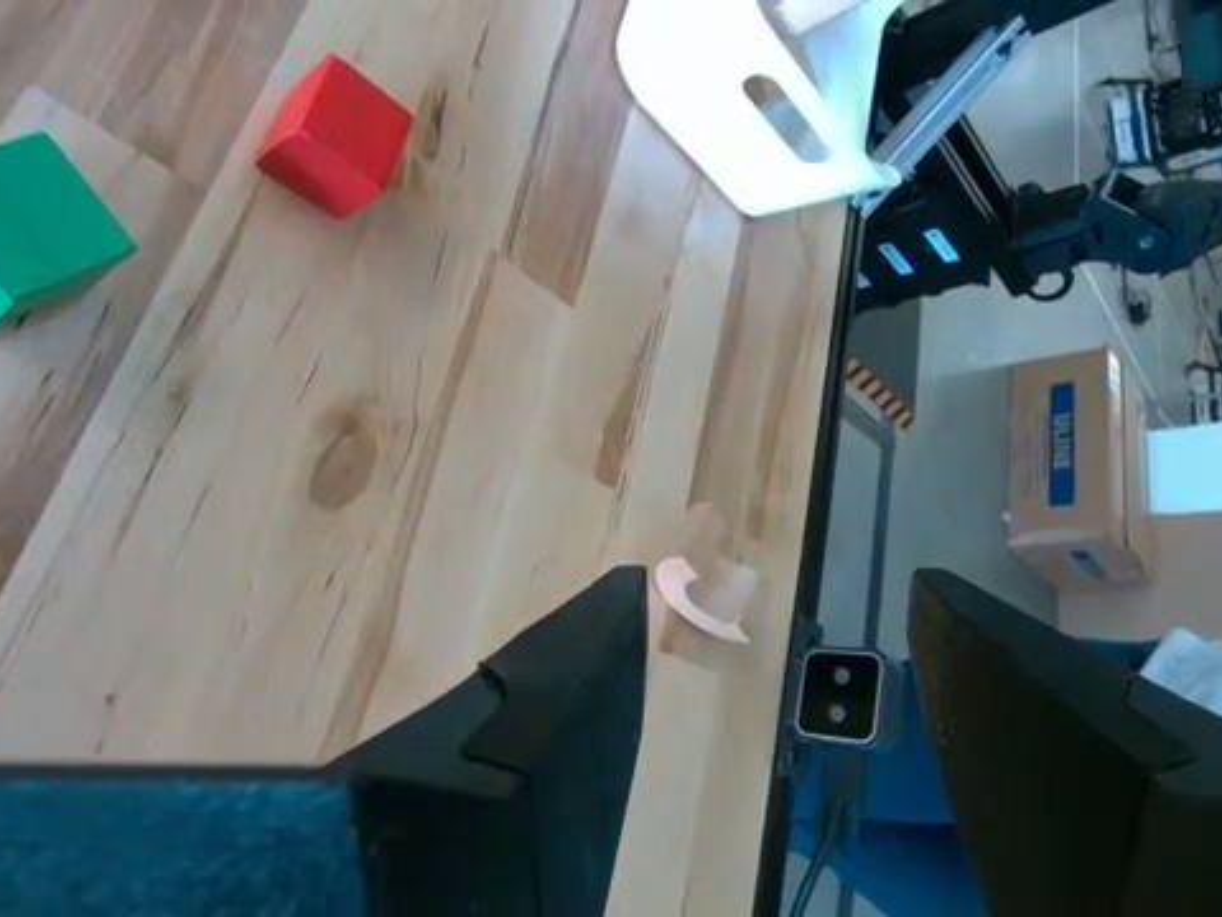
From the image, the width of the red cube is estimated at 0.04 m.
Checking the green block against the red cube, the one with less depth is the green block.
distance from the red cube at <332, 151> to the green block at <14, 233> is roughly 0.08 m
